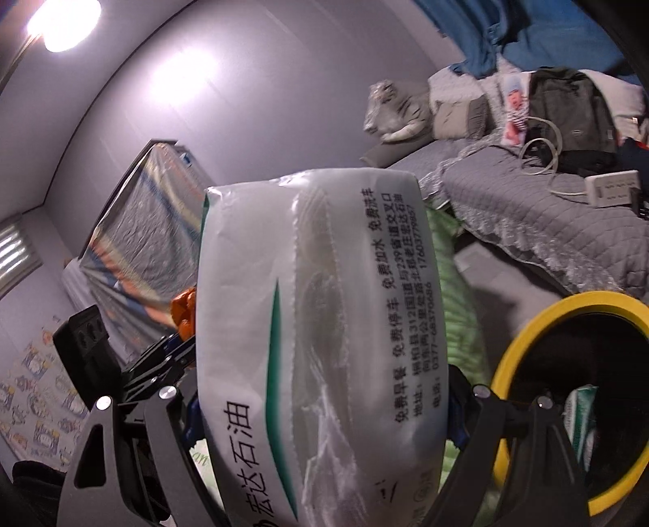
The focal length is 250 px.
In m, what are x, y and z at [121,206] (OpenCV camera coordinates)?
(-1.541, -0.529, 1.370)

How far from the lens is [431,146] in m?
1.434

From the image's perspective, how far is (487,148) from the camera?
0.912 meters

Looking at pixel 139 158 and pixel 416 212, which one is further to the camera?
pixel 139 158

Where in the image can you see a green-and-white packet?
(580, 422)

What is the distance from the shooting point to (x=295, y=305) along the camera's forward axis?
0.071 metres

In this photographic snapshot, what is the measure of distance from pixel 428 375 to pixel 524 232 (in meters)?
0.826

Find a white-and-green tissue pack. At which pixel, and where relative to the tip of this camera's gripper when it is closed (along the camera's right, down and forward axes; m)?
(321, 353), offset (-0.002, -0.014, -0.059)

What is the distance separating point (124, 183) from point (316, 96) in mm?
1649

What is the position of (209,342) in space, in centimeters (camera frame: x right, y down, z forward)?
(-3.7, 2.2, 7.2)

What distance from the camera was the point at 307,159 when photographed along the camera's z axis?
1.890 m

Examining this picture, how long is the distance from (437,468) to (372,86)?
6.650 ft

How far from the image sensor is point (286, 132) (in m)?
1.770

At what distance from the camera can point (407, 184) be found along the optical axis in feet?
0.273

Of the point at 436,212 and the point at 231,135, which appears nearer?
the point at 436,212

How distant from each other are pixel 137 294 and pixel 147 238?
558 millimetres

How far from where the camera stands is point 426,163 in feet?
4.046

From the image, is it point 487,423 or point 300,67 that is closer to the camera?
point 487,423

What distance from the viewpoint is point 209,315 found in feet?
0.243
